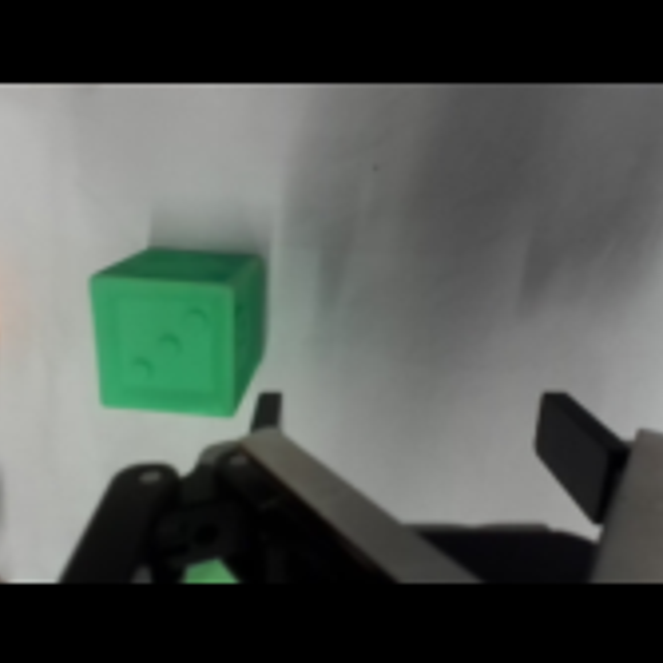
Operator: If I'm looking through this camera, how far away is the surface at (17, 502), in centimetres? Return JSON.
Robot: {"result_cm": 26.7}
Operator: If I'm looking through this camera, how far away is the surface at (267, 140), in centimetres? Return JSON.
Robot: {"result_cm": 20.4}
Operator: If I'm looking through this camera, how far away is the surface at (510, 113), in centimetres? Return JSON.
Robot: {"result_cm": 19.7}
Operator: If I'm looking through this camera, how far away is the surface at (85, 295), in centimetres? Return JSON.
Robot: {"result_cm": 22.8}
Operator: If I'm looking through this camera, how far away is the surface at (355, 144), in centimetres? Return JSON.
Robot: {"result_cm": 20.3}
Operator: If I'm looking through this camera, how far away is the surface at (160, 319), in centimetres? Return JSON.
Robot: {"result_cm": 17.4}
